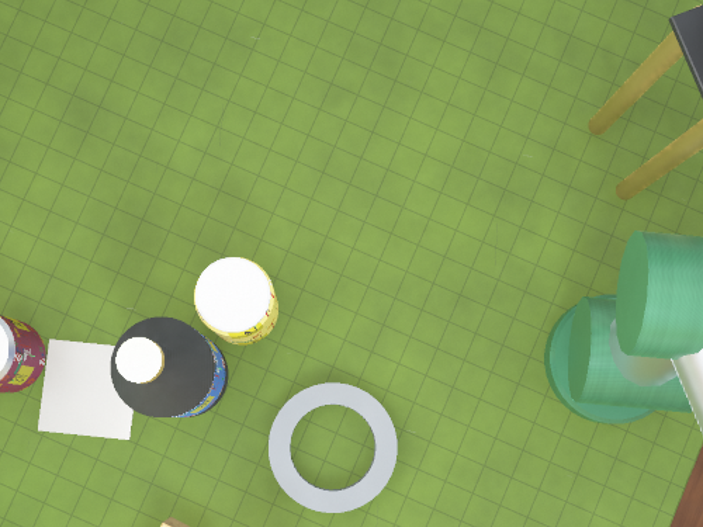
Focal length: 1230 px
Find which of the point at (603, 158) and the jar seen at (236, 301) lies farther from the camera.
My answer is the point at (603, 158).

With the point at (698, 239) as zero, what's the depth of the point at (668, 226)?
It's 29.5 cm deeper.

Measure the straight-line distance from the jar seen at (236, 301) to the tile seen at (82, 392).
roughly 21.6 cm

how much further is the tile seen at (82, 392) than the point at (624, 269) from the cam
21.6 cm.

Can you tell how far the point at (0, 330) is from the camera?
Its depth is about 98.9 cm.

